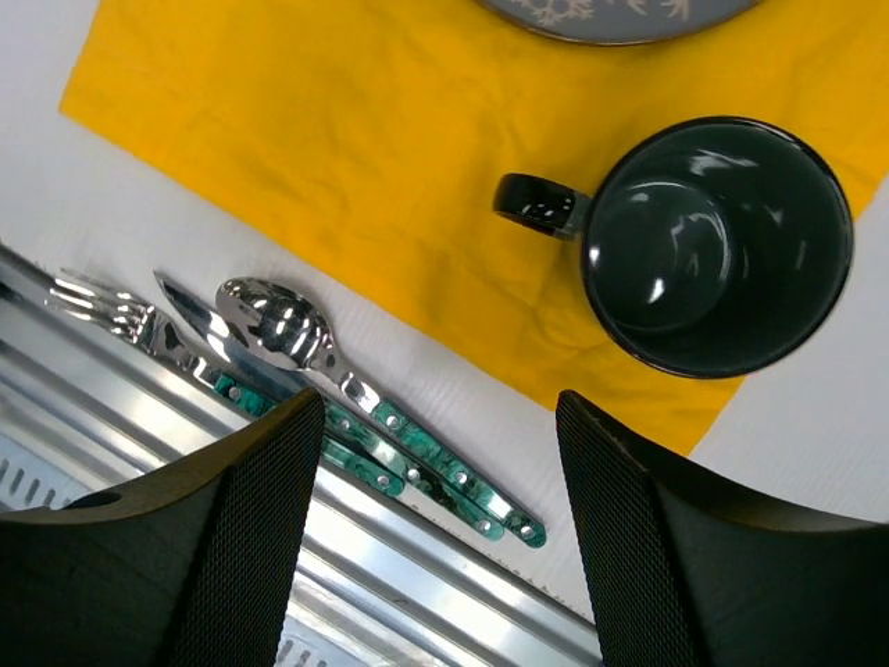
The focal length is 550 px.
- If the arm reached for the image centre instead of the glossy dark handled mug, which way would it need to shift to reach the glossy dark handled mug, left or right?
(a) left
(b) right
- (b) right
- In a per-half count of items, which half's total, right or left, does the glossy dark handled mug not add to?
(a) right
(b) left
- (b) left
